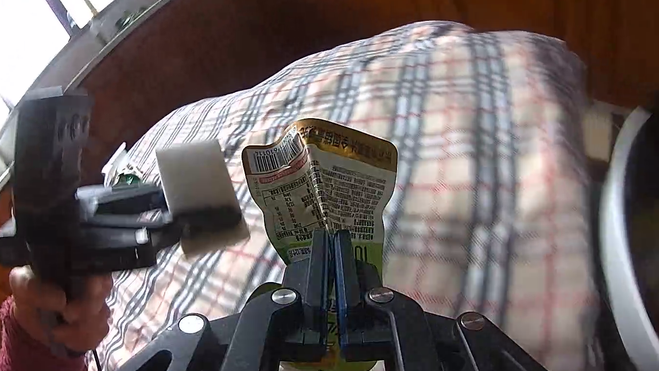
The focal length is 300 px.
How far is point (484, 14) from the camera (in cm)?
67.7
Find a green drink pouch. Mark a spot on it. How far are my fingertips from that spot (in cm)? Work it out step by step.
Where the fingertips would meet: at (328, 240), depth: about 12.9 cm
Green drink pouch: at (326, 175), depth: about 13.7 cm
Ahead = object depth - fingertip depth = 13.7 - 12.9 = 0.8 cm
Right of the fingertips: about -0.1 cm
Down from the fingertips: about -2.8 cm
Straight-line distance = sqrt(ahead^2 + right^2 + down^2) = sqrt(0.8^2 + (-0.1)^2 + (-2.8)^2) = 2.9 cm
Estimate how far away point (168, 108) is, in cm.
118.1
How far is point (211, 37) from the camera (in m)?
1.209
